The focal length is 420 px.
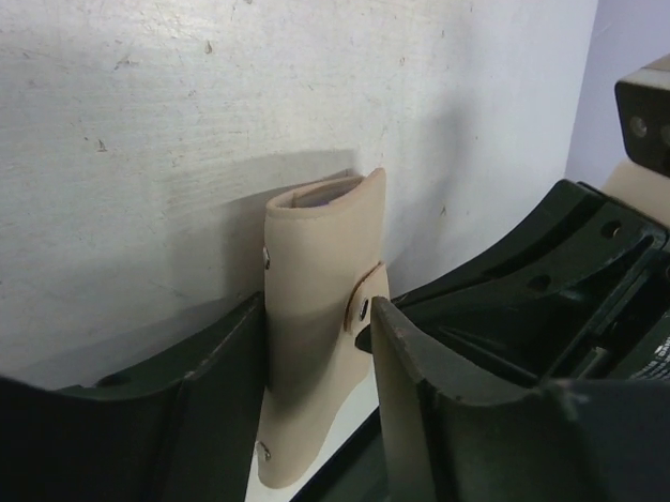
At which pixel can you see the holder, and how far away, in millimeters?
[316,241], 128 millimeters

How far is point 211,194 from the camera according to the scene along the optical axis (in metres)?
0.12

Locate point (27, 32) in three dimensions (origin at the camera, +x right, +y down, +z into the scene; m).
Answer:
(-0.060, -0.042, 0.081)

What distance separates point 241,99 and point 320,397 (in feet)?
0.36

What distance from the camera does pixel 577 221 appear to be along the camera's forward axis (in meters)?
0.18

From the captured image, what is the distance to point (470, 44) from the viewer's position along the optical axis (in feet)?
0.80

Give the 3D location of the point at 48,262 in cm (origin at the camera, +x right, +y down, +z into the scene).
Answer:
(-6.4, 0.3, 9.3)

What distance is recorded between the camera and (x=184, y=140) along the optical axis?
0.11 metres

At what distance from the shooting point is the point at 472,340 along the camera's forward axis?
0.19m

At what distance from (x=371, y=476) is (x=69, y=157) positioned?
0.858ft

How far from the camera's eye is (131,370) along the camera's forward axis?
80 mm

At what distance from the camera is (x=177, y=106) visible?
10.9cm

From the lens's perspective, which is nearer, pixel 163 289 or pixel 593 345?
pixel 163 289

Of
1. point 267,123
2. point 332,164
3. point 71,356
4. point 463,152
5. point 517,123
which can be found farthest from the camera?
point 517,123

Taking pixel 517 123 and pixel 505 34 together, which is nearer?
pixel 505 34

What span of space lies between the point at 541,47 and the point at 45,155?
0.39 metres

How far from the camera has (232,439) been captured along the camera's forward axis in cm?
9.3
